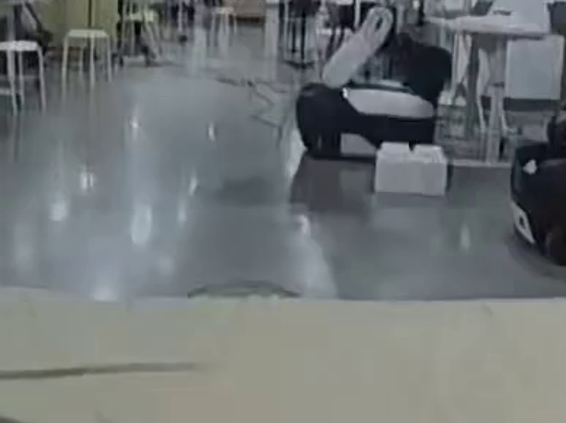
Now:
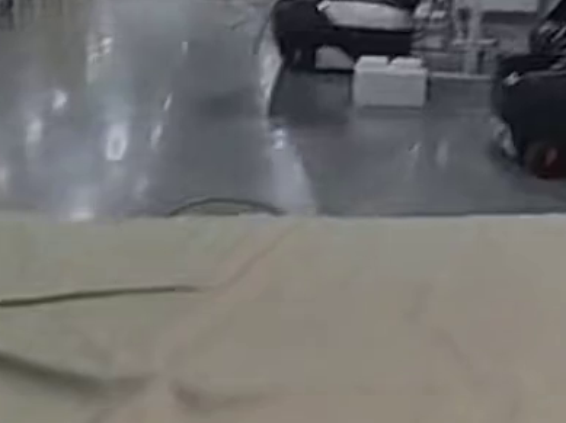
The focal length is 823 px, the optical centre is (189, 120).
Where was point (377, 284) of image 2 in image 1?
[381, 364]
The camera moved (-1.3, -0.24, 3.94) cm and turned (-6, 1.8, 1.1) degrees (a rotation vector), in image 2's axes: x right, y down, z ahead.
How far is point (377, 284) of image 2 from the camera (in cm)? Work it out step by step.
Same point in image 1: (381, 364)
Lens distortion: too large to triangulate
Depth by eye: about 82.8 cm
